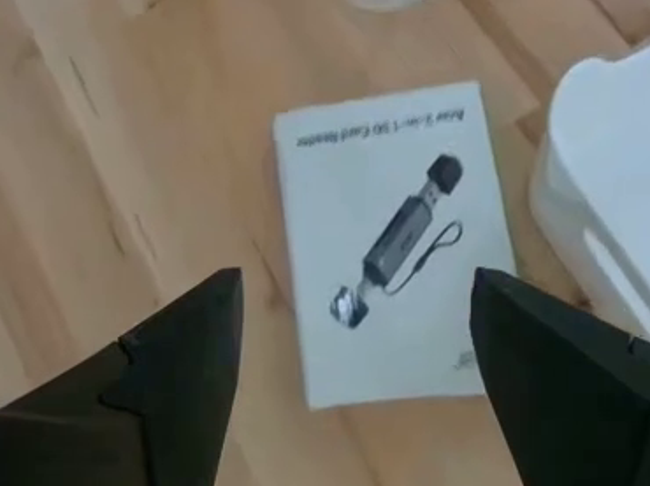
I'd like the distance from the camera to the white printed card near (x=390, y=244). Give it in mm. Just the number. 219
In this picture, the white printed card near (x=390, y=244) is left of the gripper or right? right
